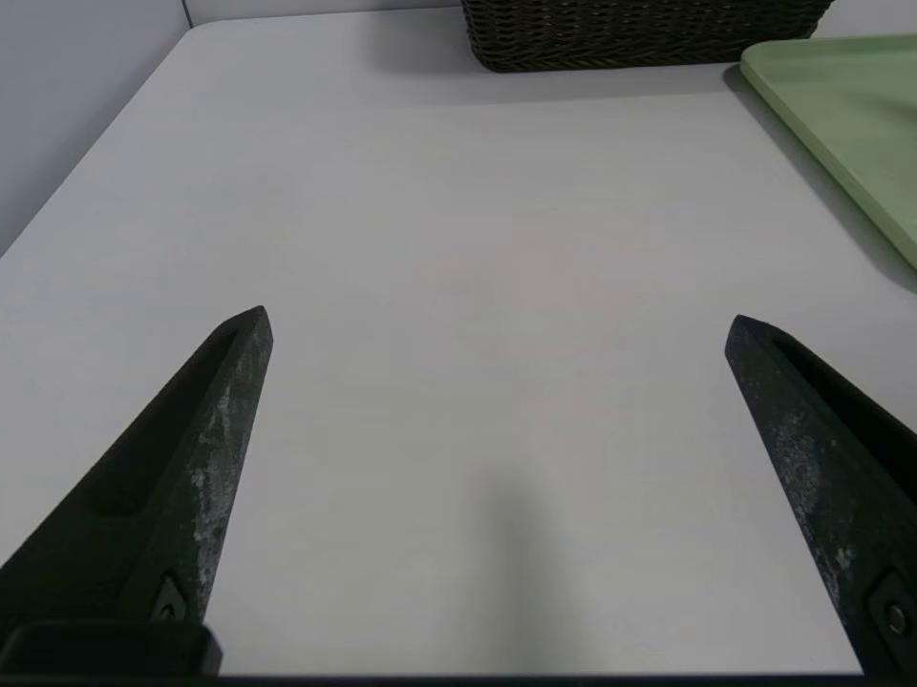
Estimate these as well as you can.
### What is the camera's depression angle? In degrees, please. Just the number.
45

